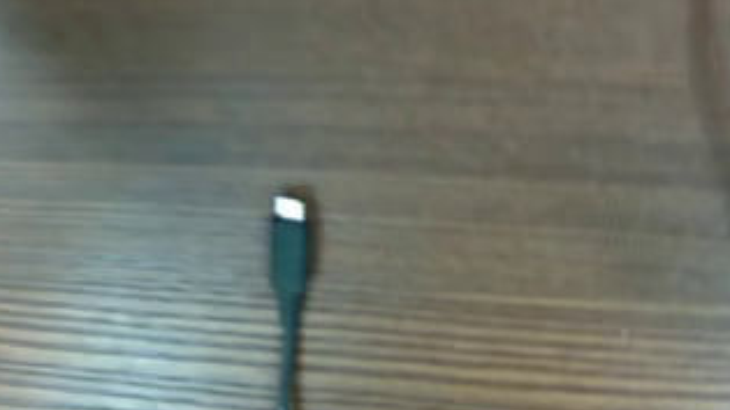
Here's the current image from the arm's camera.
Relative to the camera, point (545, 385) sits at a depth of 9.1 inches.
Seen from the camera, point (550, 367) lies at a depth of 9.1 inches.
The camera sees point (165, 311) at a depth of 9.6 inches.
